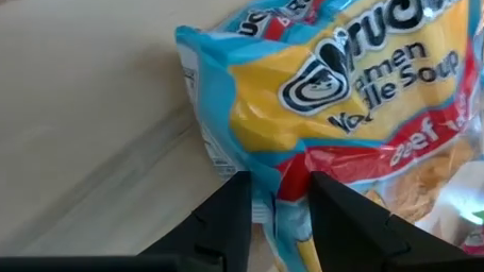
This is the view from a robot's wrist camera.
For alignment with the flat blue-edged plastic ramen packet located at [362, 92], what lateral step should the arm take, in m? 0.025 m right.
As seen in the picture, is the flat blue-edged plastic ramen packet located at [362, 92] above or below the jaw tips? Above.
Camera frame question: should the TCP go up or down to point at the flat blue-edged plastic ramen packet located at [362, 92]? Up.
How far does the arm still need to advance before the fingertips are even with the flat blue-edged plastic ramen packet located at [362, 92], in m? 0.007 m.
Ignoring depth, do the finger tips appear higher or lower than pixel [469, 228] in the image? Higher.
